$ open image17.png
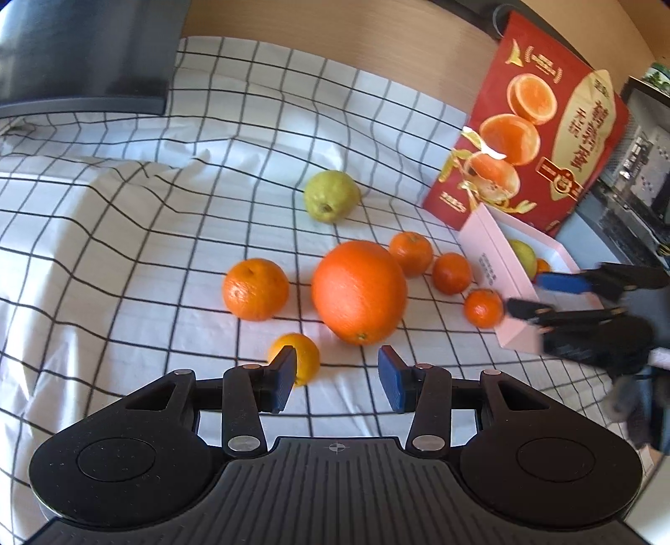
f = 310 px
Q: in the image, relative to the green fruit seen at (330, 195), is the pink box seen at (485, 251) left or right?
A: Right
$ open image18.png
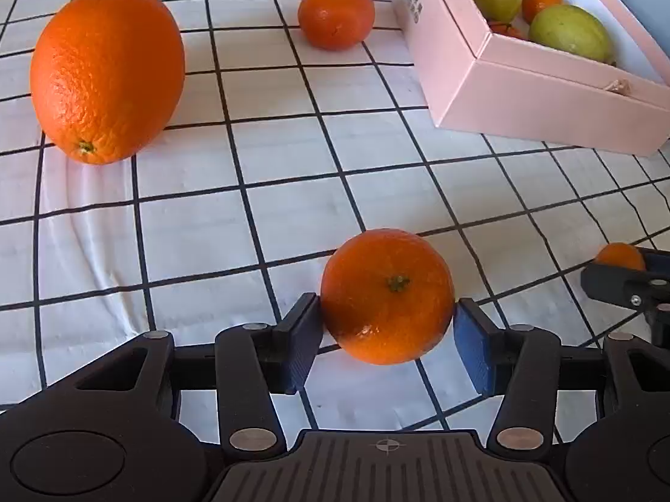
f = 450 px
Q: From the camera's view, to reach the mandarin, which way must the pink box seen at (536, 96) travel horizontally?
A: Left
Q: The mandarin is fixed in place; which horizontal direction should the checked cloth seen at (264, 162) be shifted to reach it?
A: Right
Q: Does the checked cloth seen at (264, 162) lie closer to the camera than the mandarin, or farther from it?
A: Farther
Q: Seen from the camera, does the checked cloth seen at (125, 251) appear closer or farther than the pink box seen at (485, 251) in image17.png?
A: Closer
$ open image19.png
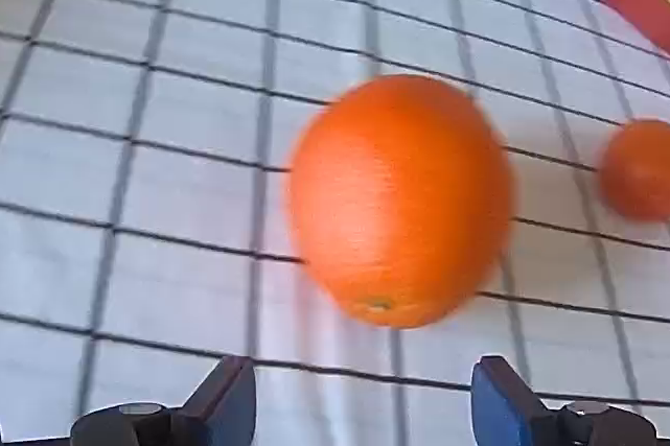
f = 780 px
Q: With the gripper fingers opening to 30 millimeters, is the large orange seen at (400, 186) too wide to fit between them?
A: Yes
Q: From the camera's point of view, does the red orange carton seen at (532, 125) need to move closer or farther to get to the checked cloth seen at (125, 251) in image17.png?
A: Closer
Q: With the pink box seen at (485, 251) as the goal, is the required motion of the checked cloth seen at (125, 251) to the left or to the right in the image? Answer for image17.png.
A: Right
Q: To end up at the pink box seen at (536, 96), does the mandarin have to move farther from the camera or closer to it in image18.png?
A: Farther
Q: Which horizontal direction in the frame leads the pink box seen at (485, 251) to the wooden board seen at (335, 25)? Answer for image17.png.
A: Left
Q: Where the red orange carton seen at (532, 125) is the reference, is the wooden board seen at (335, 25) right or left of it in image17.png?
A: Left
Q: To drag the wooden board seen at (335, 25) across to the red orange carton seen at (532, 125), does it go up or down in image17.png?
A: Down
